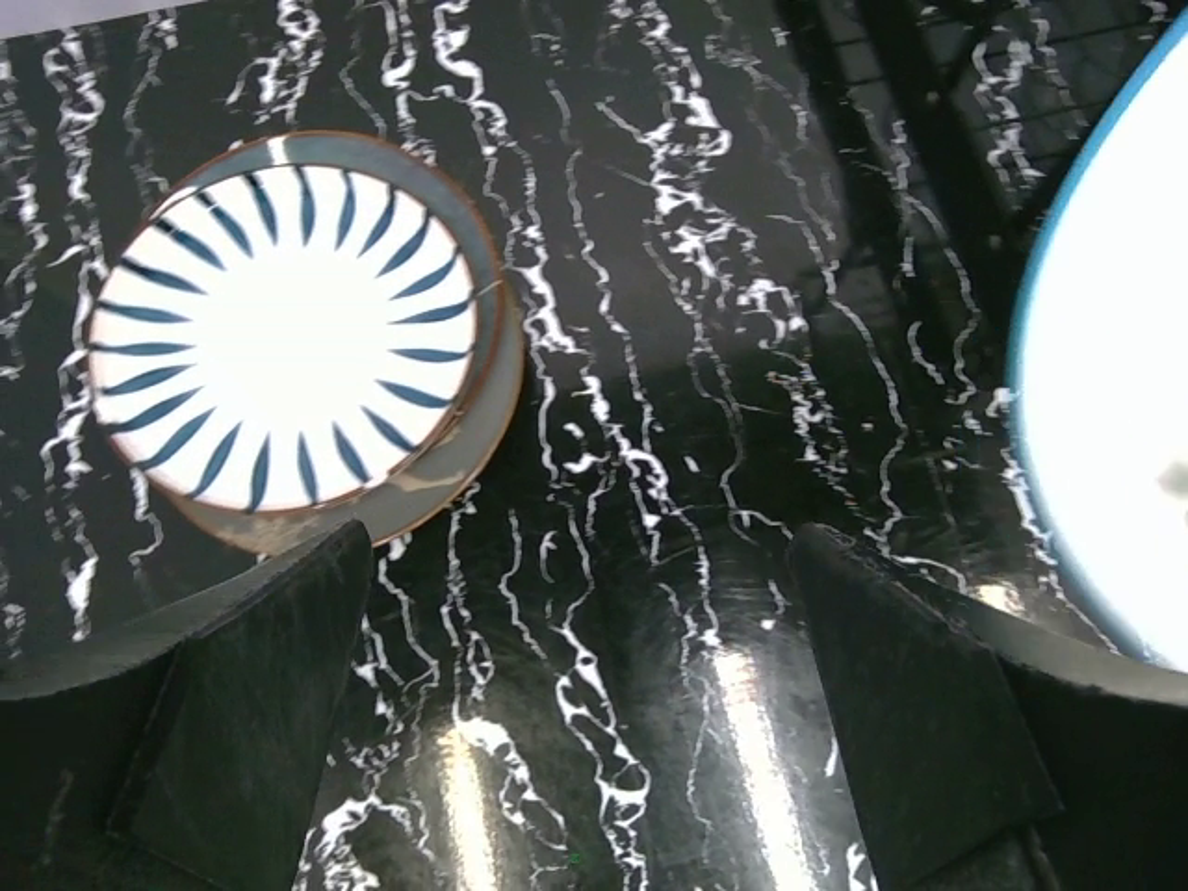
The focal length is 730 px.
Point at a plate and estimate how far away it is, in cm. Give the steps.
Position in the image: (286, 394)
Endpoints: (182, 495), (410, 159)
Span in the image = √((410 − 182)² + (495 − 159)²) = 406 px
True span ≈ 21.7 cm
Distance from the camera = focal length × true span ÷ span in the image = 730 × 21.7 ÷ 406 = 39.0 cm
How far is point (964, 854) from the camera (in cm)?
8.4
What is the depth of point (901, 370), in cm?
42.0
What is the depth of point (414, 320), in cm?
38.4
